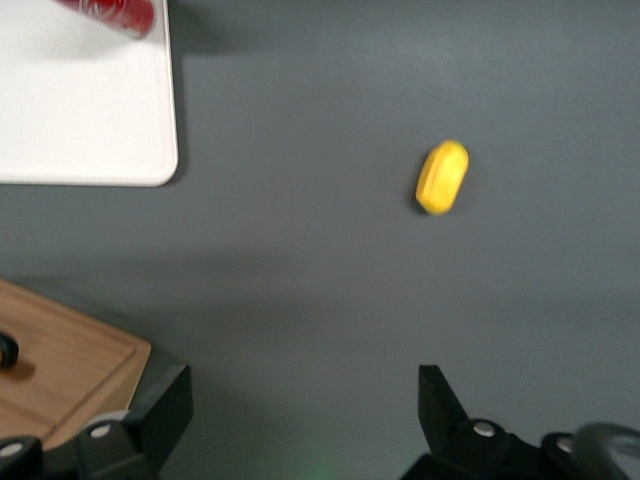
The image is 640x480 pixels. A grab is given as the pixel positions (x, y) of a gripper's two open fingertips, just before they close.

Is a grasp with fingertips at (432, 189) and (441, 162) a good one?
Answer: No

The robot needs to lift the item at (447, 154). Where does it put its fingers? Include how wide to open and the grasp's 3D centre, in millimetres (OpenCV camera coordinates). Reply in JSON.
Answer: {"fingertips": [[426, 212], [452, 138]], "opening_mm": 90, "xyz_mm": [134, -75, 450]}

